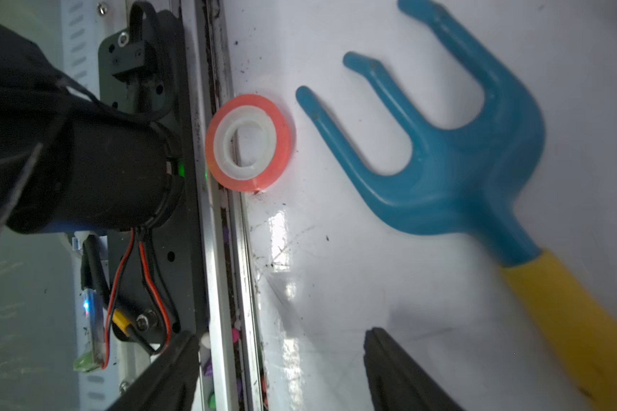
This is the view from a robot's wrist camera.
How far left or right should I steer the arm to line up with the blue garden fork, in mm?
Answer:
right: 71 mm
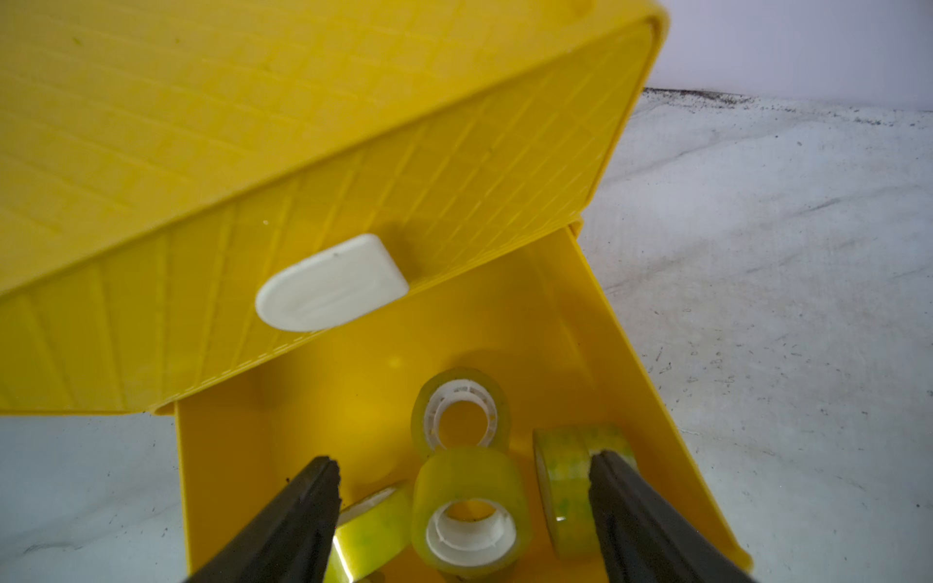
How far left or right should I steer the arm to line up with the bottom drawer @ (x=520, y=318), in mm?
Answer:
right: 34 mm
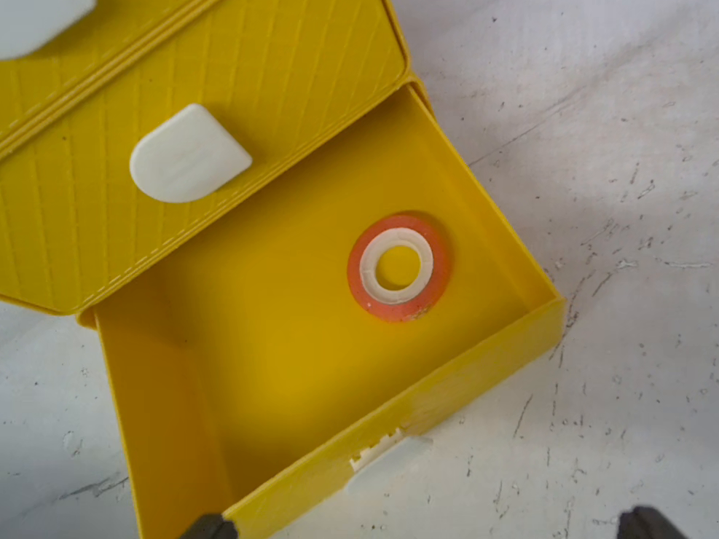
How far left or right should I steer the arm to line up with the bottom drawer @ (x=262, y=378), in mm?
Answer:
left: 87 mm
